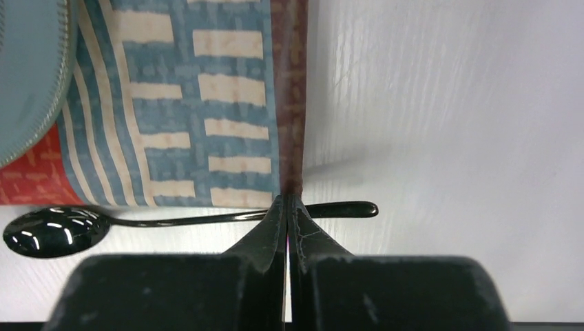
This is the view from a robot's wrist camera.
Q: Could you tell me how far apart the dinner table at (447, 103) and the point at (428, 78) really are in cm? Round it. Number only.
A: 2
Q: How far apart are the point at (576, 122) and the black spoon at (52, 230) in real space, point to point in cm? Round it. Number only.
A: 29
Q: Estimate the true distance between the point at (570, 207) and the point at (54, 103). Answer in cm. Round it. Number only.
A: 28
Q: Let me know how far beyond the dinner table at (447, 103) the black spoon at (52, 230) sits along the viewing direction. Answer in cm. Round it. Number only.
A: 2
Q: Could you estimate how far the point at (507, 96) is from the camera in cm? Round it. Number only.
A: 14
